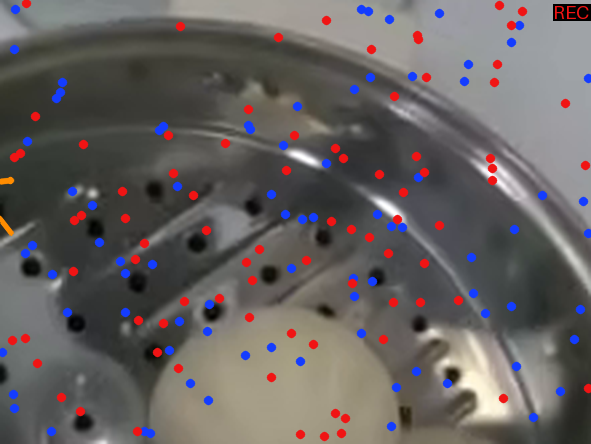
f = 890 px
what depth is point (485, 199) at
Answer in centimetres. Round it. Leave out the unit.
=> 27
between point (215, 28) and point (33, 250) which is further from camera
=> point (33, 250)
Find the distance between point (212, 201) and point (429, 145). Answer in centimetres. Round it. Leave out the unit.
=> 8
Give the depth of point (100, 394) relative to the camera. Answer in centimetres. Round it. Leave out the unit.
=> 28
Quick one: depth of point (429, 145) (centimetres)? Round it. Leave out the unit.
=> 26
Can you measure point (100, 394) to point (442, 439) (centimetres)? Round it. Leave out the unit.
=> 11
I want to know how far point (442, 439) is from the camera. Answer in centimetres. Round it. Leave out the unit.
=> 29
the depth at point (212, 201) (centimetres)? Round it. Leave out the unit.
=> 31
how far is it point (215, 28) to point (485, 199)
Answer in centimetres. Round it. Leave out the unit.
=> 9
